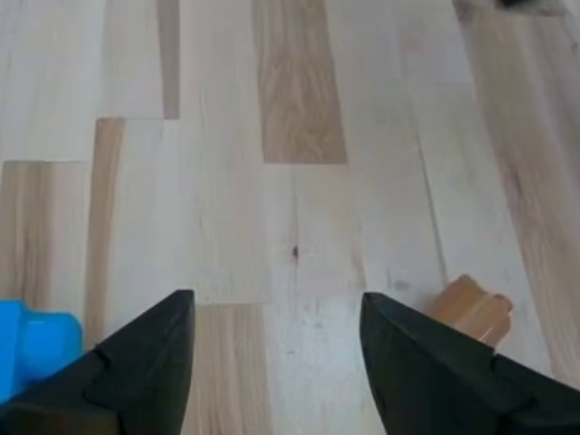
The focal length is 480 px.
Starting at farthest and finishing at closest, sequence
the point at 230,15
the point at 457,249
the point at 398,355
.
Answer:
the point at 230,15 > the point at 457,249 > the point at 398,355

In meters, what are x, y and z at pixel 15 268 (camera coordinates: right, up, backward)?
(-0.126, -0.023, -0.206)

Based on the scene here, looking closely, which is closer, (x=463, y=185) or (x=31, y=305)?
(x=31, y=305)

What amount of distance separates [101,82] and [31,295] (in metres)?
0.121

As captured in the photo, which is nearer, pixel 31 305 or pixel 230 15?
pixel 31 305

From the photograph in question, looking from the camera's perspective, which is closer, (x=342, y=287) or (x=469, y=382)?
(x=469, y=382)

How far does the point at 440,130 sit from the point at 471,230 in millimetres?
61

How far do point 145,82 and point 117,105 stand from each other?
0.071 ft

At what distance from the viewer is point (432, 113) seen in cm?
29.1

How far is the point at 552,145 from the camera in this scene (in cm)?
30.0

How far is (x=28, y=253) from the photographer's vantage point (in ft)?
0.689

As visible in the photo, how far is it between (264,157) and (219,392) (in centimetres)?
12.1

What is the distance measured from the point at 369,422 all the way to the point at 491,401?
167mm

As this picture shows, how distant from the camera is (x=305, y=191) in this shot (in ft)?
0.831

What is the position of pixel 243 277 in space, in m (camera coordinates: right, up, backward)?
(-0.023, -0.029, -0.229)

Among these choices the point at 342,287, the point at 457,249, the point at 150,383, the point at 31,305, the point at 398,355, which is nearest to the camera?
the point at 150,383

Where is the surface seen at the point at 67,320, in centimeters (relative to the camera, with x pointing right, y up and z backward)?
(-9.0, -4.1, -18.3)

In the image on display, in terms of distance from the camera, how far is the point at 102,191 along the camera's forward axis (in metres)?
0.229

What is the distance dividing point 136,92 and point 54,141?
2.04 inches

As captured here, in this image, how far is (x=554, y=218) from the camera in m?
0.280

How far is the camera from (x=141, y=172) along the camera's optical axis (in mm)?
238

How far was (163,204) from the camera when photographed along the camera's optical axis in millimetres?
234

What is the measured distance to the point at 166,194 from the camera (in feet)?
0.775
